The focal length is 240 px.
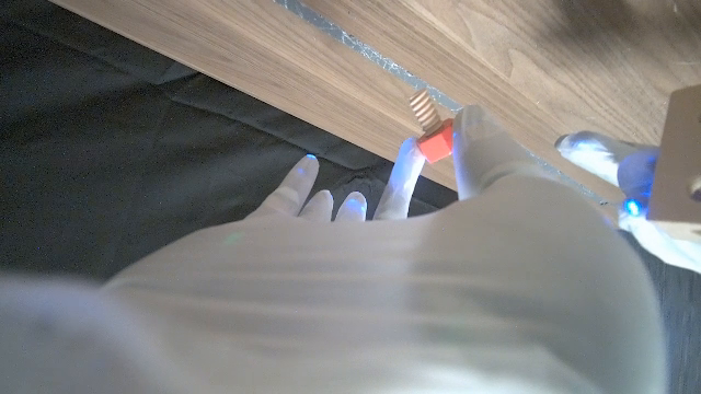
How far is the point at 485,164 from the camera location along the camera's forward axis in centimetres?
8.9

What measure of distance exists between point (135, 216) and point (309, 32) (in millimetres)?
388

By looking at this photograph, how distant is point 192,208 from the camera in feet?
1.422

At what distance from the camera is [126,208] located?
0.397 metres

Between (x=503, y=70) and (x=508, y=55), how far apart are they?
2.0 cm

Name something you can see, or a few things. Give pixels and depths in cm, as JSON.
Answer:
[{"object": "screw", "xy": [429, 130], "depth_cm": 13.7}]

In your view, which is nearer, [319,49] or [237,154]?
[319,49]

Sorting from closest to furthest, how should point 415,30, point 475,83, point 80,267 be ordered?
point 415,30 < point 475,83 < point 80,267

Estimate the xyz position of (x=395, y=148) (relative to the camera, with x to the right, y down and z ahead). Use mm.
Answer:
(88, -113, 524)

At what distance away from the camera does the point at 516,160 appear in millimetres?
84

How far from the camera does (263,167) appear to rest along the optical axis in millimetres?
483

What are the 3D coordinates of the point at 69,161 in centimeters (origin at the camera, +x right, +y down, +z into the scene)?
(-43.5, -6.2, 37.1)

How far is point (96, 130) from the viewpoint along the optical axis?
38.5 cm

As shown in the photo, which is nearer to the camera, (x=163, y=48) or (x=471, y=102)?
(x=471, y=102)

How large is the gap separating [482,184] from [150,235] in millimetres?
509

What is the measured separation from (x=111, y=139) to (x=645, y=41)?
0.656 m

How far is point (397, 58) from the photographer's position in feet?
0.928

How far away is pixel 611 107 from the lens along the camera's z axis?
0.268m
